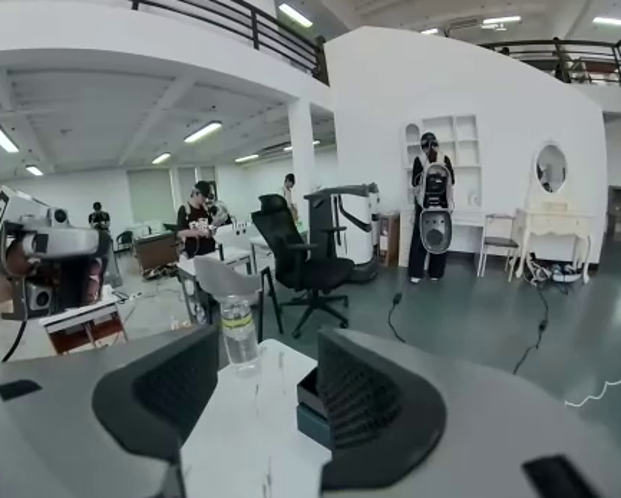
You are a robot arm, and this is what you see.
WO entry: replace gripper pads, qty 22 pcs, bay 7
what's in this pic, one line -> A wide-angle wrist view of a gripper over a small white table with a clear bottle on it, in a large white workspace with several people in the background.
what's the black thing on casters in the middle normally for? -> It's an office chair, used for sitting at a desk.
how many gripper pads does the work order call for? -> It calls for 22 pcs.
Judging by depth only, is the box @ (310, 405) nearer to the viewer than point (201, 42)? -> Yes
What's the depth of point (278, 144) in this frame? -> It's 5.33 meters away.
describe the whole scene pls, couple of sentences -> Two dark gripper jaws are in the foreground over a white marbled surface holding a clear bottle and a small dark box. Behind them is a big white room with a dark green floor, office chairs, tables, shelving and a cream vanity with an oval mirror. A few people are standing around, and there's a railed upper level above.
